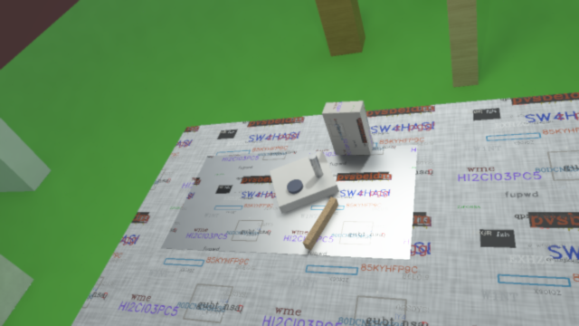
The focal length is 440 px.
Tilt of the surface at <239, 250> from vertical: 87°
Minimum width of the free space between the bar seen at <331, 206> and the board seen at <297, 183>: 2 cm
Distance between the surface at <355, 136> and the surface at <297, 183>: 13 cm
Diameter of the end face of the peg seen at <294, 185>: 3 cm
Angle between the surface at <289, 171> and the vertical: 90°
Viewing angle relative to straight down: 49°
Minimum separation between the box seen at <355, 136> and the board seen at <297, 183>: 2 cm
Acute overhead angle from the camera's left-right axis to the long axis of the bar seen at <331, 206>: 58°
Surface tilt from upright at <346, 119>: 0°
